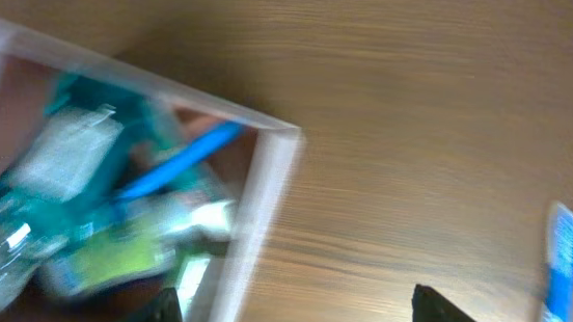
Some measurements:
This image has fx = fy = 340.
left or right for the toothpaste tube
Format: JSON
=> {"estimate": "right"}
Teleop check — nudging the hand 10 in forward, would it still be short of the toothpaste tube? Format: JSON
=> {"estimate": false}
